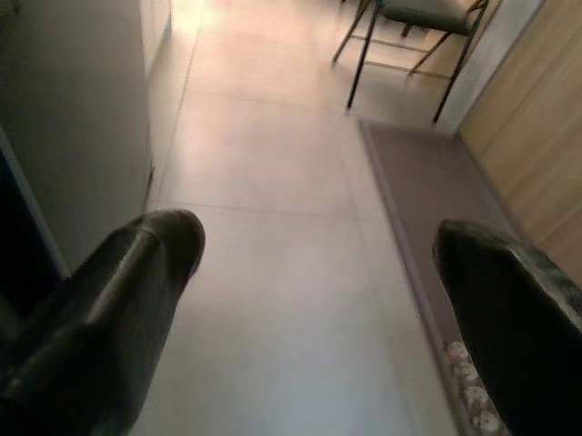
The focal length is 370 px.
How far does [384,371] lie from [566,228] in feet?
2.409

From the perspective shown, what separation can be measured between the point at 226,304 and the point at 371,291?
362 mm

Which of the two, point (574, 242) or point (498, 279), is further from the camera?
point (574, 242)

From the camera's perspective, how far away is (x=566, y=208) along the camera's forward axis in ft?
3.567

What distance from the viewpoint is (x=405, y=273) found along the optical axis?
98.8 centimetres

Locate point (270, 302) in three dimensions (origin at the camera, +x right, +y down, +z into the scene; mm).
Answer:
(-45, 204, 861)

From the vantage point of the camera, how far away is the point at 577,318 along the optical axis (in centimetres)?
5.9

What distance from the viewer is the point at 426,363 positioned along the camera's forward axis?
2.757ft

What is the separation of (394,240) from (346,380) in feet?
1.409

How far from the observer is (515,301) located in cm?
7.4

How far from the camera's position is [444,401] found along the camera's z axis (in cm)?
79.9

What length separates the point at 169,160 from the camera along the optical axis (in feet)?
3.601

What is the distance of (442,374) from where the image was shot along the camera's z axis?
0.833 metres

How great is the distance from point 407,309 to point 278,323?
0.331 m

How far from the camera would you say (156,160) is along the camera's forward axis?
42.84 inches

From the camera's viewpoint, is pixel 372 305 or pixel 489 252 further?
pixel 372 305

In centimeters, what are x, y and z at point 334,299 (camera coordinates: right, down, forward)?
(10.8, 20.6, 89.5)

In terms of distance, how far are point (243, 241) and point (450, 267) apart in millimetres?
871

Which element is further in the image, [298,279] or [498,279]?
[298,279]

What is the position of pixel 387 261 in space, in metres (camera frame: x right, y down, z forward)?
(0.268, 0.127, 1.004)

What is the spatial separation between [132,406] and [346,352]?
821mm
